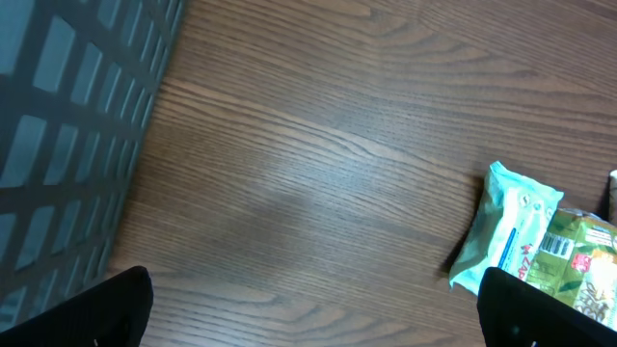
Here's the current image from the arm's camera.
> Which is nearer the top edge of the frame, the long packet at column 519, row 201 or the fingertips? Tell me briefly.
The long packet at column 519, row 201 is nearer the top of the frame than the fingertips.
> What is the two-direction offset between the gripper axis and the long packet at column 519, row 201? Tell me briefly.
You'd move 190 mm to the right and 74 mm down.
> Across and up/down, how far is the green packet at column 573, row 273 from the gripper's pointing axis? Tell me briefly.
Go 248 mm to the right and 139 mm down.
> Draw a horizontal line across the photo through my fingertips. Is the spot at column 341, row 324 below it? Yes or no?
Yes.
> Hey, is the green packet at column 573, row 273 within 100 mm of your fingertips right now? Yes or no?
no
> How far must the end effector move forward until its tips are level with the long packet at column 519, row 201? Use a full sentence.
Along the gripper's pointing direction, the long packet at column 519, row 201 lies ahead of the fingertips by 171 mm.
